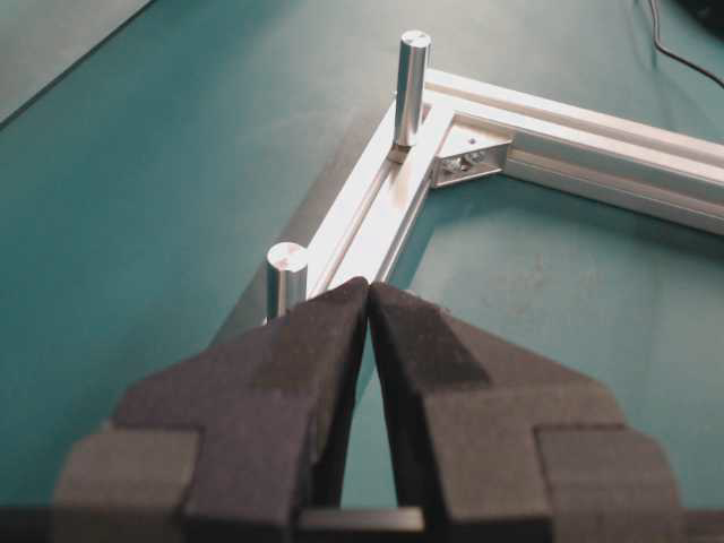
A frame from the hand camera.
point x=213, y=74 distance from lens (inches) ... 16.8
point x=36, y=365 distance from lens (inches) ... 10.9
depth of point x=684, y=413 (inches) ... 11.0
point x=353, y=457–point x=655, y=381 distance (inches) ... 5.0
